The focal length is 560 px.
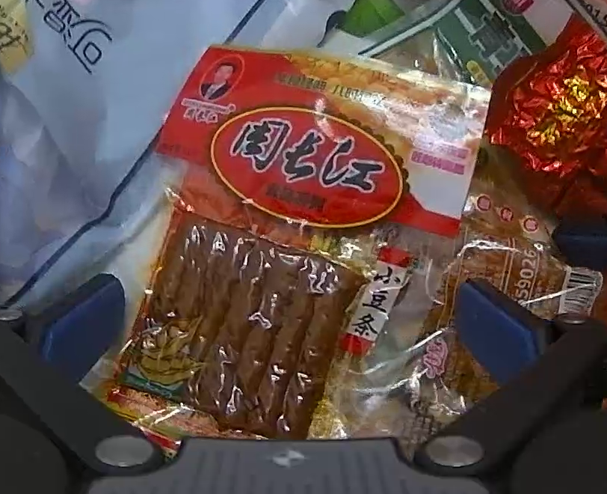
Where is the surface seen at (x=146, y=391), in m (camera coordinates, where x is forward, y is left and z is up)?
(0.149, 0.043, -0.041)

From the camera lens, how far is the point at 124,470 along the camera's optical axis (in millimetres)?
62

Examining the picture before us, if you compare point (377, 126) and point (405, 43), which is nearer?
point (377, 126)

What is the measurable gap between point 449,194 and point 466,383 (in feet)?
0.185

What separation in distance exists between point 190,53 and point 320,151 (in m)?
0.059

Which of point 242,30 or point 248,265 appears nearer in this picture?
point 248,265

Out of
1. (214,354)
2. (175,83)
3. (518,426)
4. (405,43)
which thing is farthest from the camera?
(405,43)

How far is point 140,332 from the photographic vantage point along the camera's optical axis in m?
0.154

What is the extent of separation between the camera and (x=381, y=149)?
161 millimetres

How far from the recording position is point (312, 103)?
16.3 centimetres

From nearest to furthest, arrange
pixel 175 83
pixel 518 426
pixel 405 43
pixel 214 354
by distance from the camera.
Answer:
pixel 518 426
pixel 214 354
pixel 175 83
pixel 405 43

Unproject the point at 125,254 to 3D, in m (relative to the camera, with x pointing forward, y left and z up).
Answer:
(0.166, 0.054, -0.003)

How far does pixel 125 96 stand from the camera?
0.540ft

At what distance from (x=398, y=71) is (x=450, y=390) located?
9.7 cm

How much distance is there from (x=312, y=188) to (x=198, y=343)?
0.178 ft

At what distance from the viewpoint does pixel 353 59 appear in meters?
0.165

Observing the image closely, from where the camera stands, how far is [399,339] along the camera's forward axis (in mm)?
160

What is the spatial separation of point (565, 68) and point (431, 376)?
0.107 meters

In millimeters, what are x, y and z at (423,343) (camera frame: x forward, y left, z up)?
(161, -35, -29)

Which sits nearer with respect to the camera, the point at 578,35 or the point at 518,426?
the point at 518,426

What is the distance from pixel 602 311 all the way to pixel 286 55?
0.433 feet

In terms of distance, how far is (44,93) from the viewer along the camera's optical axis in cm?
14.2

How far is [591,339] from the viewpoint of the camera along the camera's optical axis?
0.315ft
